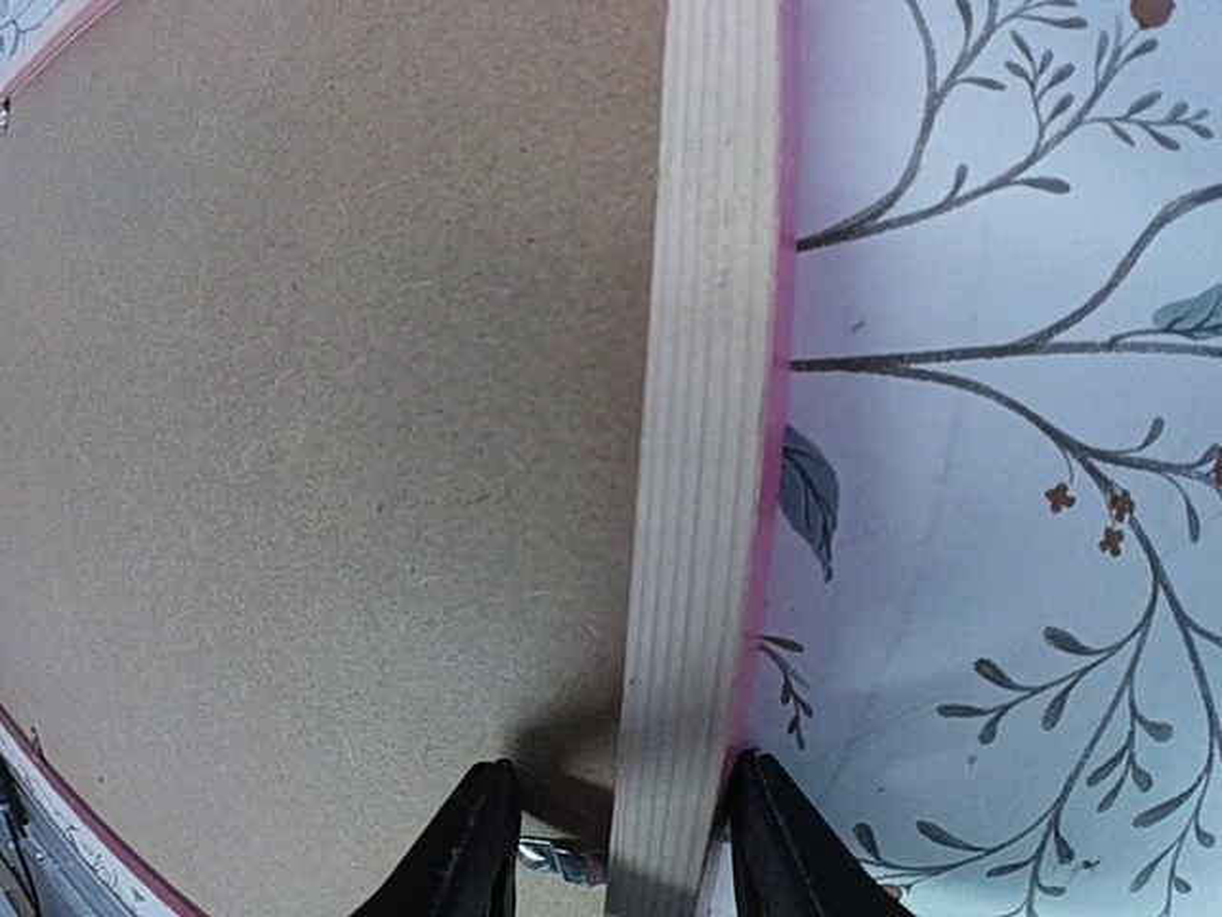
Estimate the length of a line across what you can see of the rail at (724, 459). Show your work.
Physical span: about 1.8 cm
Edge pixels: (640, 454), (777, 463)
Span in the image = sqrt((777 - 640)^2 + (463 - 454)^2) = 137 px
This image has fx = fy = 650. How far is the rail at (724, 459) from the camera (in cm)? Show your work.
Depth = focal length * physical span / span in the image = 650 * 1.8 / 137 = 8.5 cm
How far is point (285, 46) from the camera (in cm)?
10.6
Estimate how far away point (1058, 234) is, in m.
0.070
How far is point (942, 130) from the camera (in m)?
0.074
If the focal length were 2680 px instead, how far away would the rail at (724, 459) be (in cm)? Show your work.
Depth = focal length * physical span / span in the image = 2680 * 1.8 / 137 = 35.2 cm
